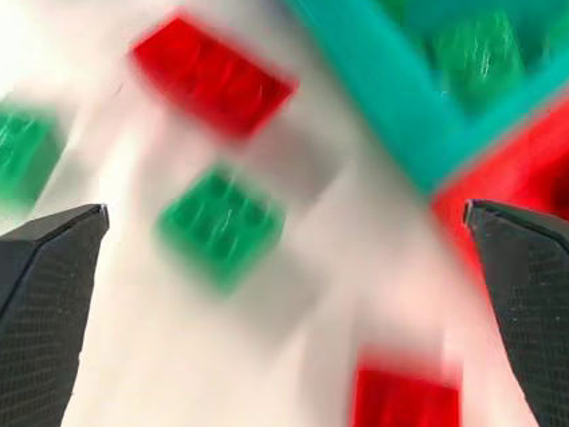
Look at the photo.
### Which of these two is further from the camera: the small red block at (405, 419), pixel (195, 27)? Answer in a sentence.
Comparing pixel (195, 27) and the small red block at (405, 419), the more distant object is pixel (195, 27).

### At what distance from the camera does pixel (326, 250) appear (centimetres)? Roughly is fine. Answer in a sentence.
The distance from the camera to pixel (326, 250) is 20 centimetres.

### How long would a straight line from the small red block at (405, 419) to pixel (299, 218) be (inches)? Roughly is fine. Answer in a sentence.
The actual distance between the small red block at (405, 419) and pixel (299, 218) is close to 3 inches.

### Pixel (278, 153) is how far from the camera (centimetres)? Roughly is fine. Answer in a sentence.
Pixel (278, 153) lies at roughly 22 centimetres from the camera.

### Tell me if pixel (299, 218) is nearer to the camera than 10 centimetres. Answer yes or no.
No

